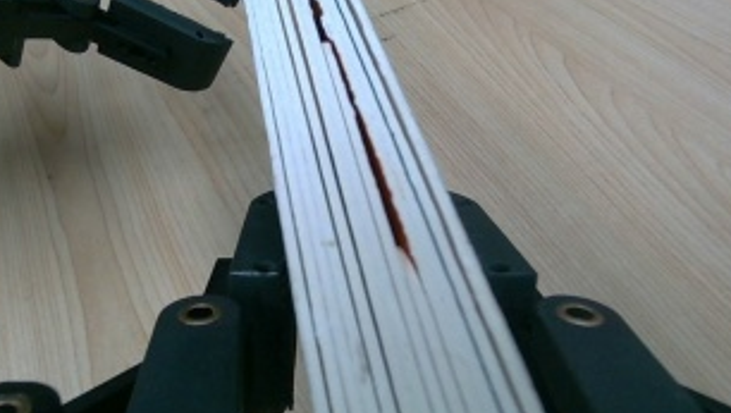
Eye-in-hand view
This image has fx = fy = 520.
Prompt: I need to know: is the spot at column 691, row 309 over 0.09 metres from the camera? (Y/N)
Response: Y

Prompt: Which object lies further away from the lens, the page block seen at column 349, row 208 or the spot at column 10, row 347?
Response: spot at column 10, row 347

Prompt: How far do you reckon the spot at column 467, row 41 is from the page block seen at column 349, row 208 in meters?
Response: 0.219

Prompt: closer to camera: the spot at column 421, row 342 or the spot at column 467, row 41?
Response: spot at column 421, row 342

